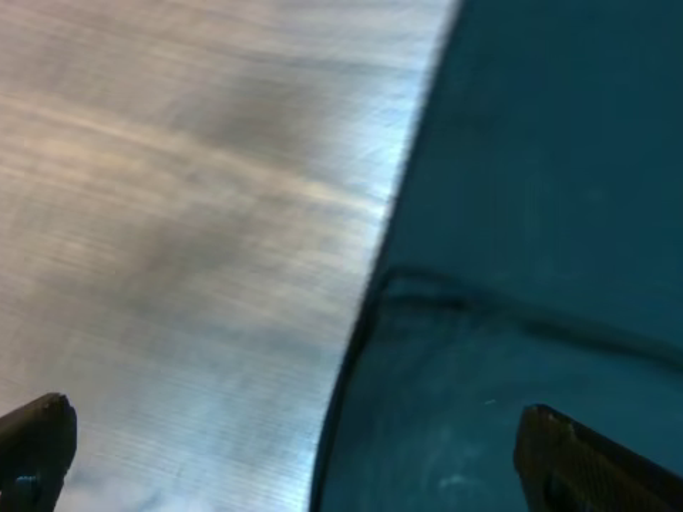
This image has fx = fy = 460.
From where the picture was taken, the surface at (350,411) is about 21 cm away.
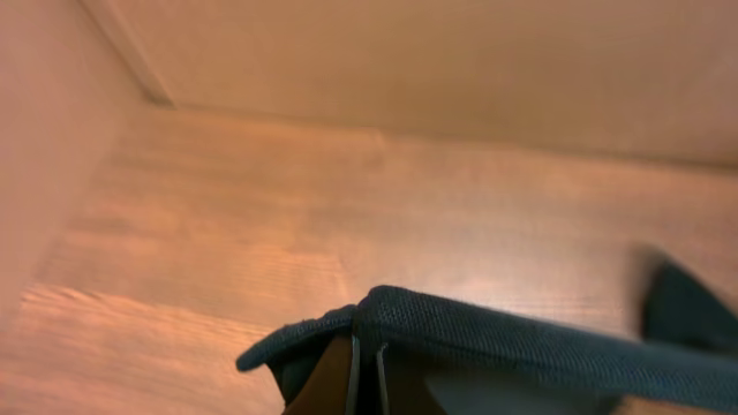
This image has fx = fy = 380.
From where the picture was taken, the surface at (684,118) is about 54 cm away.
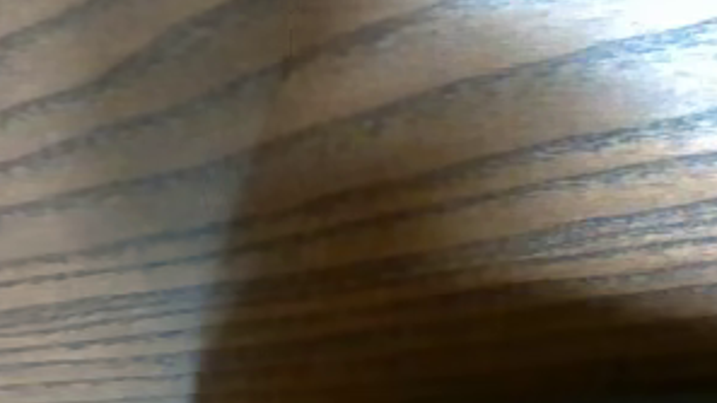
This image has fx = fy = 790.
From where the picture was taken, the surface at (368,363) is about 16 cm away.
